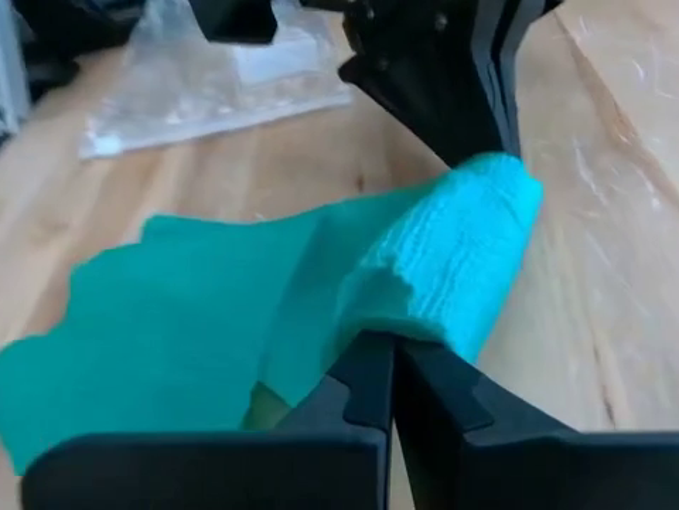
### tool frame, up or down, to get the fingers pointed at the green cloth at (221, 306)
Down

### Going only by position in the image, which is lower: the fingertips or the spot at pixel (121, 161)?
The fingertips

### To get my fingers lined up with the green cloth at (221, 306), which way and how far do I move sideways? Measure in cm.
Left: 6.0cm

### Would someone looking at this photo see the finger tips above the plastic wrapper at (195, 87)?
No

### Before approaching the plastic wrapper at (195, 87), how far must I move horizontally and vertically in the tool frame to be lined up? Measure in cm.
Left: 11.0cm / up: 5.5cm

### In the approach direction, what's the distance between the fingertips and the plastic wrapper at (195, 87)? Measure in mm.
215mm

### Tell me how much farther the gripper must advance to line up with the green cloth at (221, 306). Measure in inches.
2.4in

